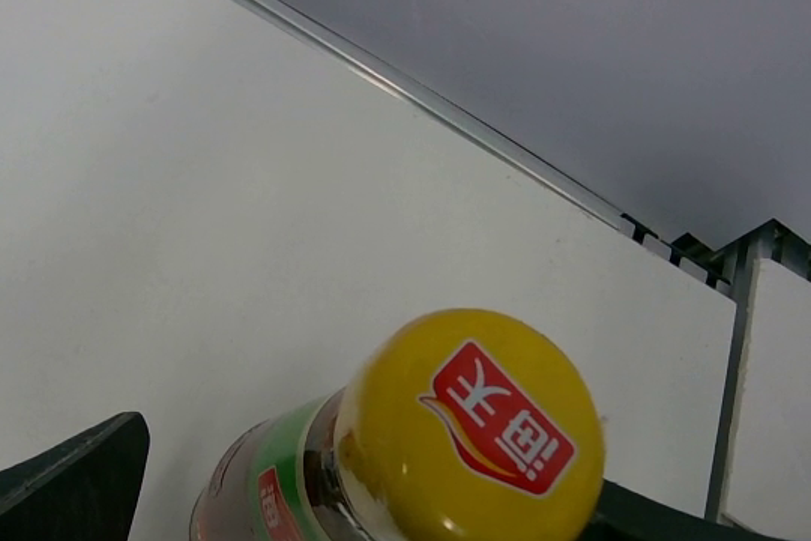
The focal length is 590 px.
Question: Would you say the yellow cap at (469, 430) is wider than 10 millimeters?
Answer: Yes.

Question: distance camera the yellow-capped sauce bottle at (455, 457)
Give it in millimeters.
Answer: 65

